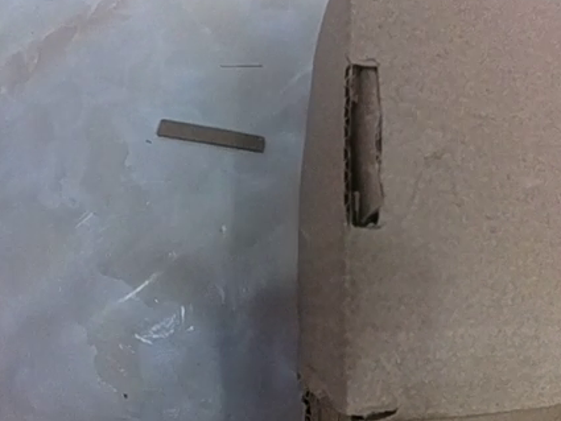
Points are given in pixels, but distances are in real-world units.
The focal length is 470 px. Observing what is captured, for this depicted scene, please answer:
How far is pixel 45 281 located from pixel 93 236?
0.02 m

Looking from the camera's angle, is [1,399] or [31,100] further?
[31,100]

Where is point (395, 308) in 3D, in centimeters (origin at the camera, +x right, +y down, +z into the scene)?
(1.7, 1.5, 6.7)

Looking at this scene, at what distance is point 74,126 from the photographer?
0.13m

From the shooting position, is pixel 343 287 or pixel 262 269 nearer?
pixel 343 287

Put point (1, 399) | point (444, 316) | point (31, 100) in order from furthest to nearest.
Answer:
point (31, 100), point (1, 399), point (444, 316)

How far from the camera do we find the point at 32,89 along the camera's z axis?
0.13m

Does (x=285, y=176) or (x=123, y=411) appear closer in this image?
(x=123, y=411)

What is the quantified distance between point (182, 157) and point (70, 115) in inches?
1.47

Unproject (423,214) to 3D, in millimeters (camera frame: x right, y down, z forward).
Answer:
(22, 1, 71)

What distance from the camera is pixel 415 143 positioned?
74 millimetres

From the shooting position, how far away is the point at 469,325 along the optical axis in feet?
0.22

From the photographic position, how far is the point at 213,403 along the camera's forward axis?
0.11 meters

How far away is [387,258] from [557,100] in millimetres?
48

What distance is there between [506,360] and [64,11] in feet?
0.52

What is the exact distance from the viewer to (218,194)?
126 mm

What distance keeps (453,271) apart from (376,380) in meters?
0.02

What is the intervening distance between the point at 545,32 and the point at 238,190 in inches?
3.41

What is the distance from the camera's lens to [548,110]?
0.08 meters

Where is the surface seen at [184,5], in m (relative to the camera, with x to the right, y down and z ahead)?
(-0.032, -0.066, 0.140)

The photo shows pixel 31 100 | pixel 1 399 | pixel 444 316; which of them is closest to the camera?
pixel 444 316

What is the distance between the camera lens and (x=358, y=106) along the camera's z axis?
0.251ft

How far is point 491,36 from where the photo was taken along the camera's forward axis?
0.08 m
